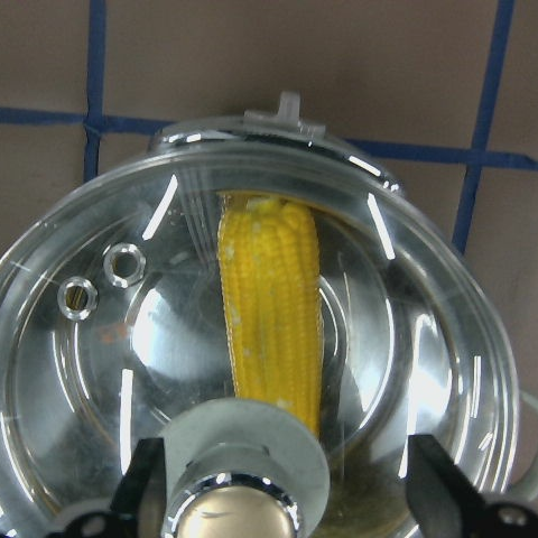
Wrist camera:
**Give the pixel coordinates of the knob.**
(238, 500)

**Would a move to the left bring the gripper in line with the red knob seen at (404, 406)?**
This image doesn't seem to have a red knob in it.

